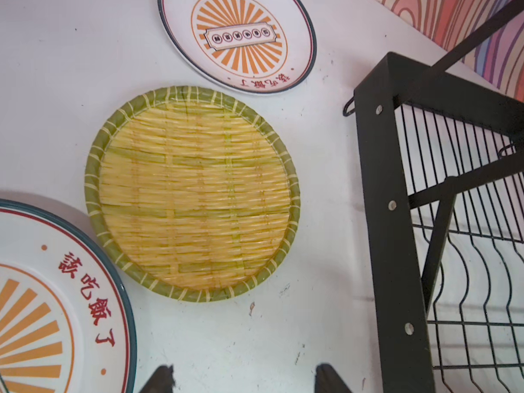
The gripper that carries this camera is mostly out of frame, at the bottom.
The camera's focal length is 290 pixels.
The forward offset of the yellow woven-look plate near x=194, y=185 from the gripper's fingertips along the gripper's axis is 17.9 cm.
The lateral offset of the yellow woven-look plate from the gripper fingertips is 4.1 cm to the left.
